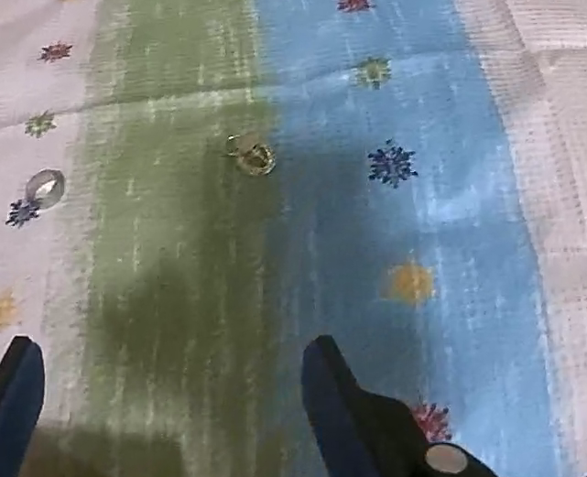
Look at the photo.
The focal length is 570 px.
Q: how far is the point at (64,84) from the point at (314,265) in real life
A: 193 mm.
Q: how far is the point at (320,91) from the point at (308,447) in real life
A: 174 mm.
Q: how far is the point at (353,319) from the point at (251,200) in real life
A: 75 mm.
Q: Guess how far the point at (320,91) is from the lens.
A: 285 mm.
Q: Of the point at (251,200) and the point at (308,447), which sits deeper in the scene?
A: The point at (251,200).
